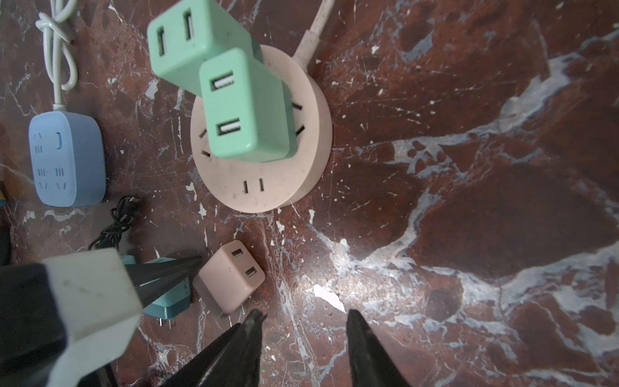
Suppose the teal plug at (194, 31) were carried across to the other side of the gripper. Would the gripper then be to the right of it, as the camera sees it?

No.

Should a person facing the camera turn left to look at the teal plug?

No.

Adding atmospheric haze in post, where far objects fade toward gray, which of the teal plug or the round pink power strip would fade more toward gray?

The round pink power strip.

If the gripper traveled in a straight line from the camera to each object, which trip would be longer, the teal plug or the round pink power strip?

The round pink power strip.

